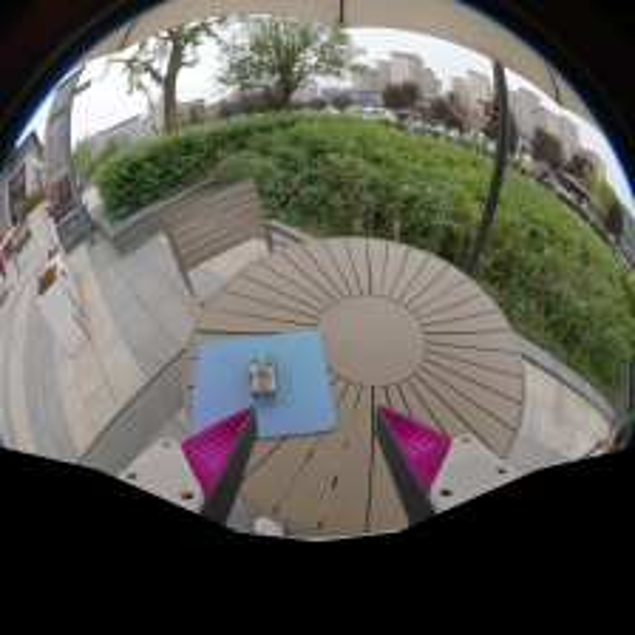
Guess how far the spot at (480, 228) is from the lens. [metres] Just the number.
0.848

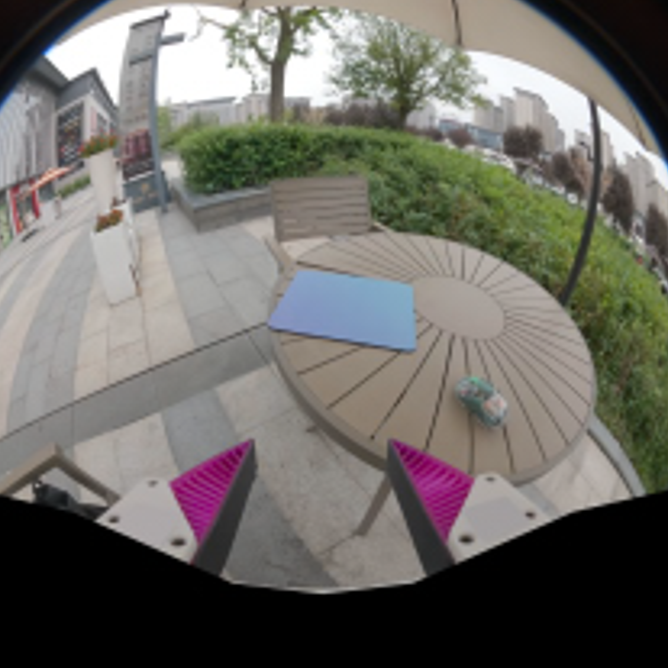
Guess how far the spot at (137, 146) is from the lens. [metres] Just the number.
2.960

